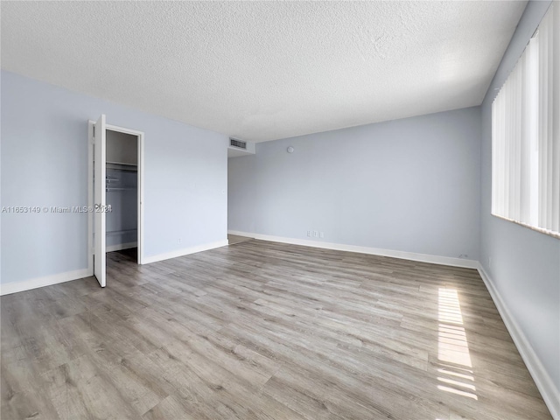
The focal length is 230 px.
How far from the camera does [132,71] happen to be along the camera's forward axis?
2709mm

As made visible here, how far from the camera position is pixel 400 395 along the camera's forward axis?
1349 millimetres

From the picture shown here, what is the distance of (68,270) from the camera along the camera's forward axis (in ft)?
10.6

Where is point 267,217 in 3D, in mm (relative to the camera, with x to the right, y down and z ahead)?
(-358, 210, 6418)

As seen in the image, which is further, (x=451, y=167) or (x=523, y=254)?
(x=451, y=167)

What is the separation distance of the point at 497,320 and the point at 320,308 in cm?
166

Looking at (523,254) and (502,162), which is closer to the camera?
(523,254)

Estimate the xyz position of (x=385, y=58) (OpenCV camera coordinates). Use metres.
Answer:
(1.13, -1.63, 2.44)

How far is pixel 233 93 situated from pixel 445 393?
3.78m

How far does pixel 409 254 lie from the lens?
439cm

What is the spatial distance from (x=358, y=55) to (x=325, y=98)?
1.08m

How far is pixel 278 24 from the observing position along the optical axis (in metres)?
1.97

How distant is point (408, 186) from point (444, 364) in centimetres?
343

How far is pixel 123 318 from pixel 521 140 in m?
3.89

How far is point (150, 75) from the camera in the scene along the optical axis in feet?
9.21

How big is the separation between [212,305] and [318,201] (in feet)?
12.0

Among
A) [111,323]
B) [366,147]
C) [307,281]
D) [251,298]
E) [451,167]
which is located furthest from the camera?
[366,147]

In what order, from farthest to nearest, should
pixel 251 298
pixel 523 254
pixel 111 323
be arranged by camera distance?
pixel 251 298
pixel 111 323
pixel 523 254

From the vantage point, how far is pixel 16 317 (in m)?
2.22

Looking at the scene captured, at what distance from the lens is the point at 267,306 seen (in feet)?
8.14

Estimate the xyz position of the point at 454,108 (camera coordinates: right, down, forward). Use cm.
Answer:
(295, -172, 384)

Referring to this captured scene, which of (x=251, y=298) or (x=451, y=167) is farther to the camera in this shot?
(x=451, y=167)

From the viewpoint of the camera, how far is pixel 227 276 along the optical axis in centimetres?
346
